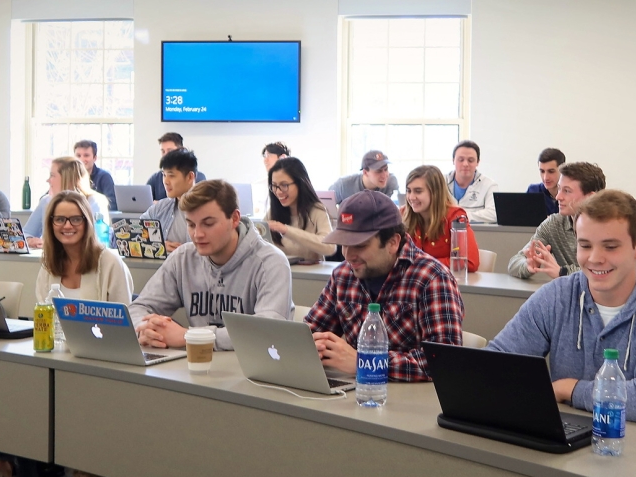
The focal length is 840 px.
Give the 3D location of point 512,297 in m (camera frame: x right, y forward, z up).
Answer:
(0.81, 3.46, -0.25)

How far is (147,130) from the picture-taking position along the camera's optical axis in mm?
8539

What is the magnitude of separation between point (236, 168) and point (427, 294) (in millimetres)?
6111

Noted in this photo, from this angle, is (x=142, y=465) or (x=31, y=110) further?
(x=31, y=110)

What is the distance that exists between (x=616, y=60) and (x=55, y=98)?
18.4 feet

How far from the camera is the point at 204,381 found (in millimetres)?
2219

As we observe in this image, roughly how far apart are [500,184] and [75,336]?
589cm

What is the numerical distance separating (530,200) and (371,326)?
361 centimetres

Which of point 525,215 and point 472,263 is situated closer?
point 472,263

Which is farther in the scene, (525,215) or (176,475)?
(525,215)

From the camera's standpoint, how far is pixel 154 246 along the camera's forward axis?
465cm

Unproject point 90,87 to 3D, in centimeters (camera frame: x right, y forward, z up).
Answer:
(-230, 891, 154)

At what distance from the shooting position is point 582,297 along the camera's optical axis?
2025 mm

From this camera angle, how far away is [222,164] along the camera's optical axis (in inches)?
328

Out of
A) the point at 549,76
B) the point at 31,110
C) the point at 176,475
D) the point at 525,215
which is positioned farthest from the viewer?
the point at 31,110

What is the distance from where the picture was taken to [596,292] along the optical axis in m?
2.00

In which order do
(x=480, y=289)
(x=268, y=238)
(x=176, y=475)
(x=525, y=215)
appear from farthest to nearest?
1. (x=525, y=215)
2. (x=268, y=238)
3. (x=480, y=289)
4. (x=176, y=475)

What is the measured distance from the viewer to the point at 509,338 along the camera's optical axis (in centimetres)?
214

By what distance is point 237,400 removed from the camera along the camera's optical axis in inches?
82.6

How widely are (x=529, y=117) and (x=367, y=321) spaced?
606cm

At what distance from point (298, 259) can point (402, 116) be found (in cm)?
399

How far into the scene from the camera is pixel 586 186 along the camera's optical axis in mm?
3638

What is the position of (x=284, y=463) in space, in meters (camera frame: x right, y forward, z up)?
(-0.08, 1.99, -0.53)
